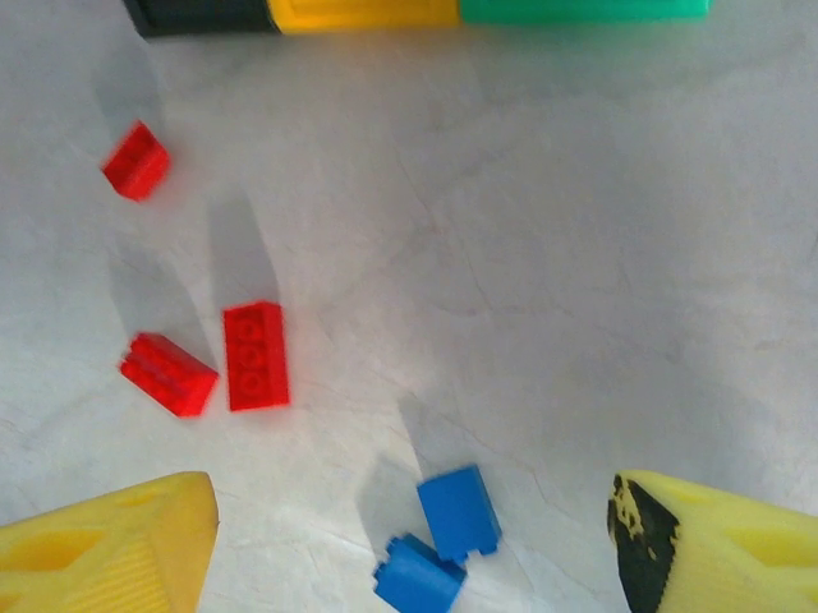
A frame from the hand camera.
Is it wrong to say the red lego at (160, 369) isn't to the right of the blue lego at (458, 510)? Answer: no
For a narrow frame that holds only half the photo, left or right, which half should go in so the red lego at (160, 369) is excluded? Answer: right
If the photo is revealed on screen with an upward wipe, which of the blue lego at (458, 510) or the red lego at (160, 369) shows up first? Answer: the blue lego
